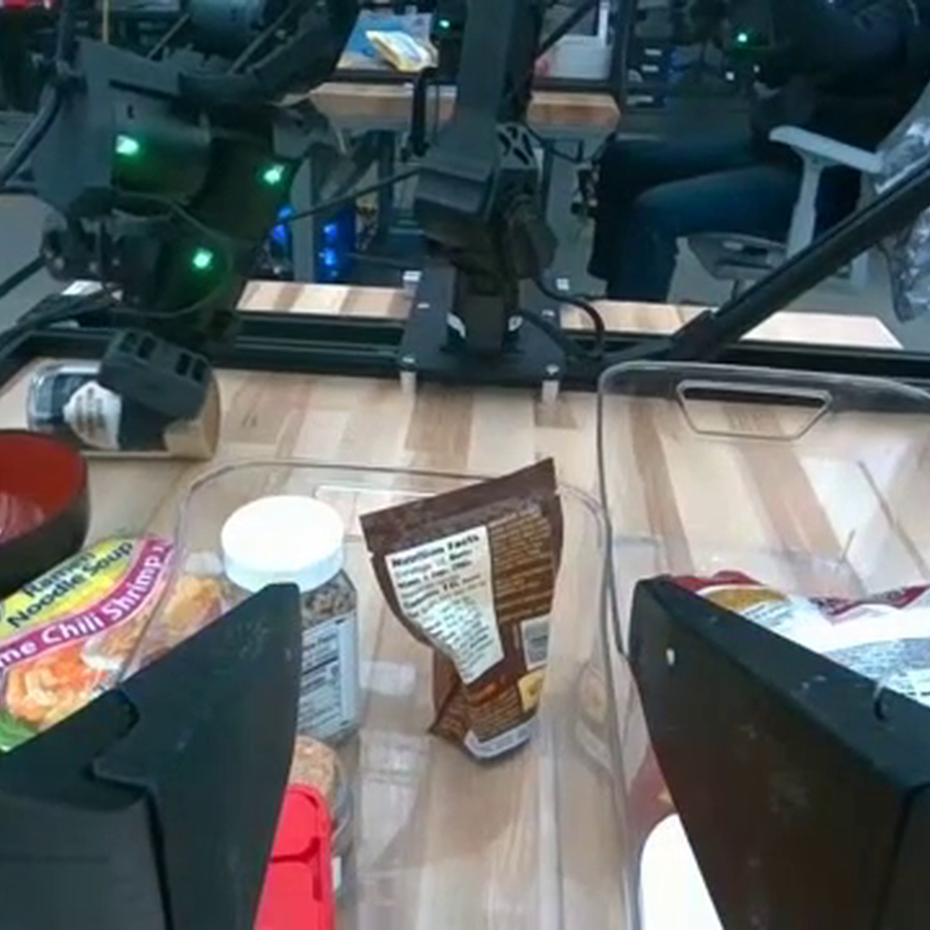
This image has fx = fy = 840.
<question>Suppose a camera move to centre the red plastic lid seen at (x=303, y=892) is too large. Which side of centre will the red plastic lid seen at (x=303, y=892) end up on, left or right?
(1) right
(2) left</question>
<answer>1</answer>
<question>If you read the image row by row starting at the top edge, which of the jar seen at (x=285, y=530) or the red plastic lid seen at (x=303, y=892) comes up first?
(1) the jar
(2) the red plastic lid</question>
<answer>1</answer>
